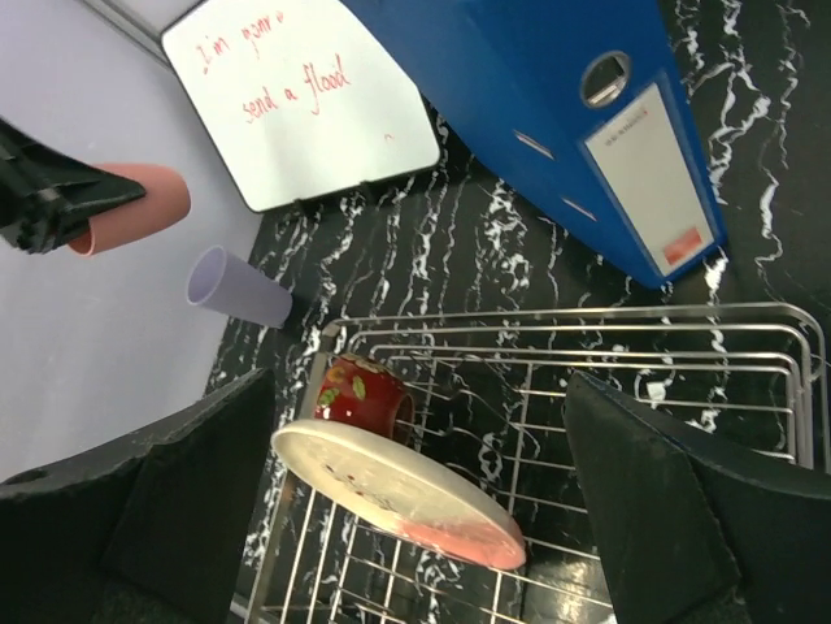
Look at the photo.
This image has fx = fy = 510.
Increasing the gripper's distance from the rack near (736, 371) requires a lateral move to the left.
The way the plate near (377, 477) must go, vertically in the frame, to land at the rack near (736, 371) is up.
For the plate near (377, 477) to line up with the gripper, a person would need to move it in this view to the right.
